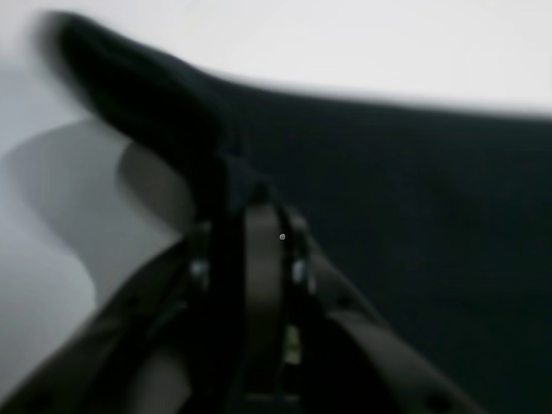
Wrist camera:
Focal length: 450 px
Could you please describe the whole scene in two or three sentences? A large, very dark item that looks like fabric fills much of the right side and rises to a soft peak at the upper left. Behind it is a pale, plain surface with grey shadows on the left. Dark gripper parts are visible at the bottom of the view, in front of the item.
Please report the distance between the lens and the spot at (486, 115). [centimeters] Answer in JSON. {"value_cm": 22.4}
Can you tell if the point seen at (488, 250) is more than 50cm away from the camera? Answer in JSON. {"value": false}
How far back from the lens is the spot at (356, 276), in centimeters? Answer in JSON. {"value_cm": 18.3}
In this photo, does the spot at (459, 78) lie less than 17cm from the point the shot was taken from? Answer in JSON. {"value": false}
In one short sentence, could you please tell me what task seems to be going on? The gripper seems to be handling a dark piece of fabric.
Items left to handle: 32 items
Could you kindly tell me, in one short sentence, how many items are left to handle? There are 32 items left to handle.
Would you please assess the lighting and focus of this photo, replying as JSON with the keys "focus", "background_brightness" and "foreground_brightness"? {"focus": "blurry", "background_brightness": "bright", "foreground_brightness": "very dark"}
